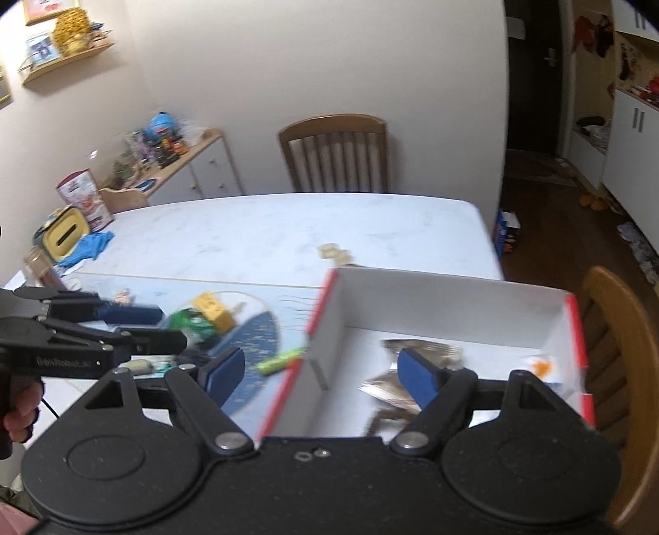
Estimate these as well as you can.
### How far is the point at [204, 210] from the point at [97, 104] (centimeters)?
The distance from the point at [204, 210] to the point at [97, 104] is 88.4 centimeters.

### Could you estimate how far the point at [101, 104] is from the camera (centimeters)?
The point at [101, 104] has a depth from the camera of 90.4 centimeters.

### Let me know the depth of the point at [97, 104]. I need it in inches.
The distance between the lens and the point at [97, 104] is 34.9 inches.

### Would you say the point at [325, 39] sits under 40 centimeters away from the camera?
nope

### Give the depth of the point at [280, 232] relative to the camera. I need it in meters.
The point at [280, 232] has a depth from the camera of 0.612 meters.

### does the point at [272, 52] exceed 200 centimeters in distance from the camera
nope

